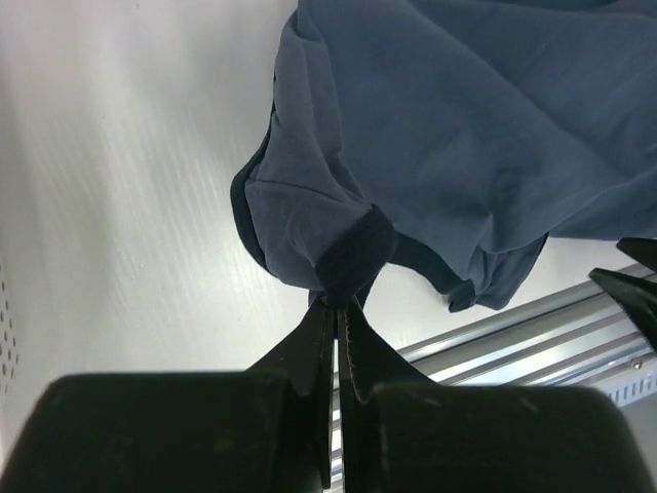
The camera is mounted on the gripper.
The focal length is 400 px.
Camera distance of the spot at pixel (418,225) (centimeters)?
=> around 26.8 cm
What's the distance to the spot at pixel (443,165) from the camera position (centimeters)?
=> around 26.5 cm
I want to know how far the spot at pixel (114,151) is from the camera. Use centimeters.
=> around 21.8 cm
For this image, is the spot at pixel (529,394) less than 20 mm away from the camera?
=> no
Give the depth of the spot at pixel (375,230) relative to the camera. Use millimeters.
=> around 136 mm
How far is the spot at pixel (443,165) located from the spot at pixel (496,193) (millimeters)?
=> around 45 mm
